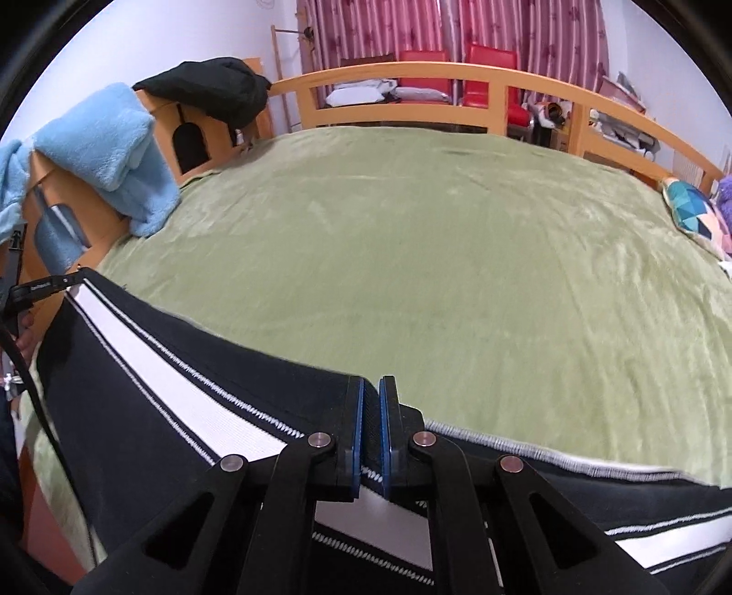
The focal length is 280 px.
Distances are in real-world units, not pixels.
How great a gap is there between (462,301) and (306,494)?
0.828 ft

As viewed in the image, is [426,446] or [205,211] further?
[205,211]

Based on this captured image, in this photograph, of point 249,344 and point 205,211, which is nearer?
point 249,344

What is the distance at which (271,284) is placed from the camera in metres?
0.32

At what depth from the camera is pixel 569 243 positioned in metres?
0.34

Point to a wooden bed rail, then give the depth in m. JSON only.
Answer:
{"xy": [403, 76], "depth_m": 0.633}

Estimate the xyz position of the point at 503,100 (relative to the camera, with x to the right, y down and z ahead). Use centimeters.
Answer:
(38.6, -62.7, 59.1)

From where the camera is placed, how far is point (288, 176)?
1.926 feet

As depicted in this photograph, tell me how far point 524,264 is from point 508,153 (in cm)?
47.6

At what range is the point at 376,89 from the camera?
54.13 inches

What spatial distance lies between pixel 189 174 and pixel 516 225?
0.92m

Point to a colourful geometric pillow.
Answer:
[690,206]

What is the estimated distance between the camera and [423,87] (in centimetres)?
140.8

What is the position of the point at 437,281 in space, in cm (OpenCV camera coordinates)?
(7.1, -3.5, 30.2)

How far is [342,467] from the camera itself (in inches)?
2.64

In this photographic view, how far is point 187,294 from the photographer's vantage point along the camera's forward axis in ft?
1.08

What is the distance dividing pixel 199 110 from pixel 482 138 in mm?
888

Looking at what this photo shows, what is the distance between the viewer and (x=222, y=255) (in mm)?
385

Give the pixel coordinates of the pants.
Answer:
[151, 389]

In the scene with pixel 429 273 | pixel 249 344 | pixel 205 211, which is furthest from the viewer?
pixel 205 211
